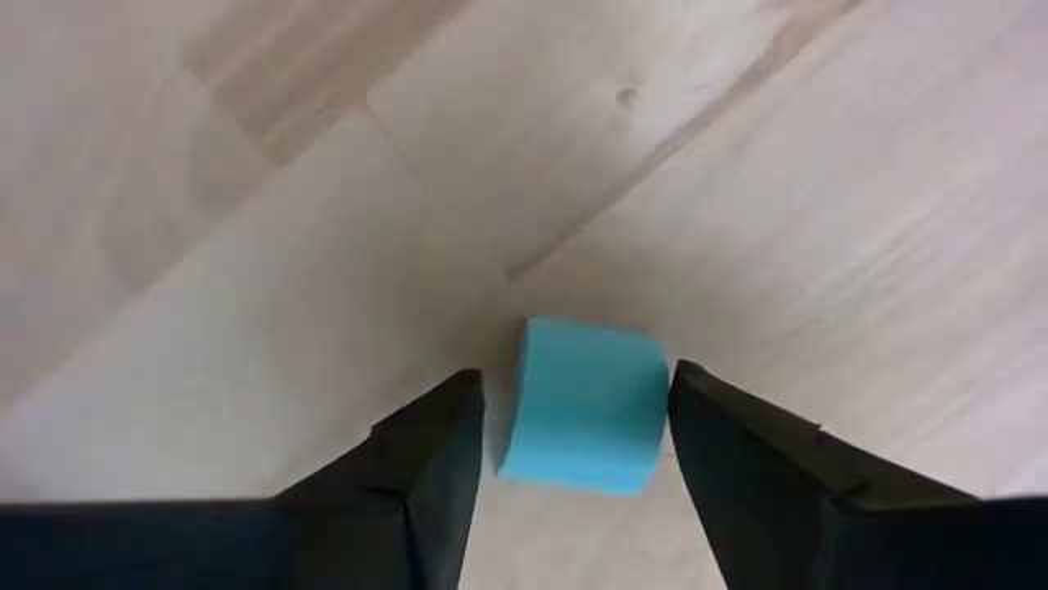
The real width of the cyan half-round block is roughly 2.8 centimeters.
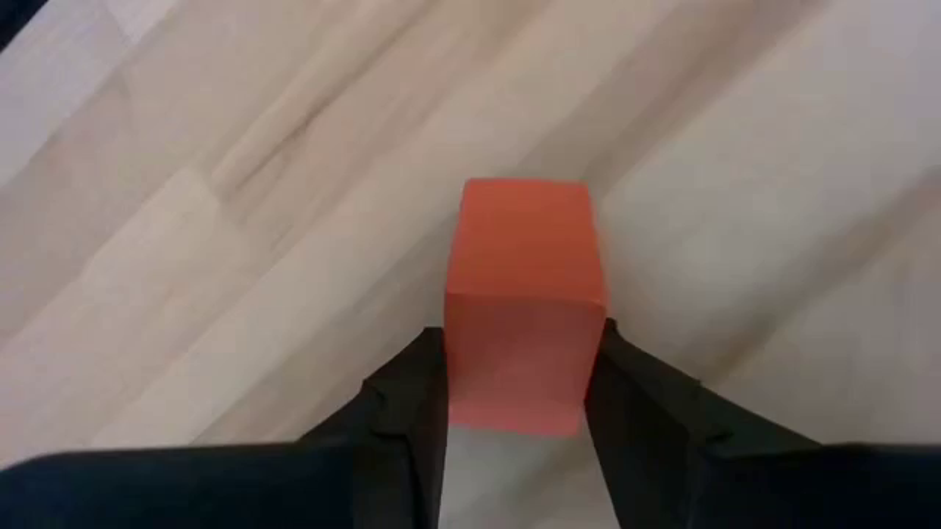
The real width of the red block is roughly 2.8 centimeters.
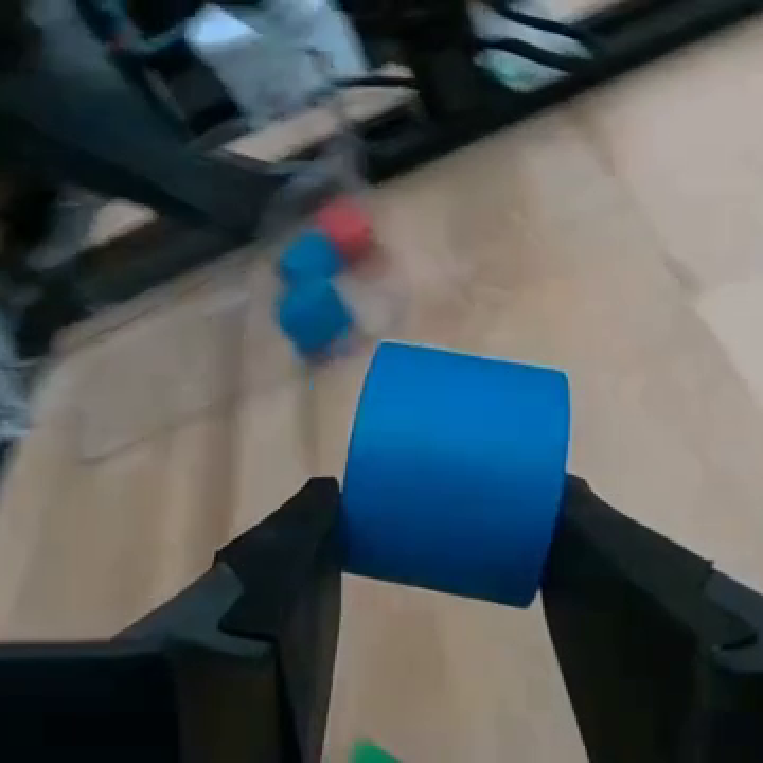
The real width of the rounded blue block near column 458, row 448 is roughly 2.9 centimeters.
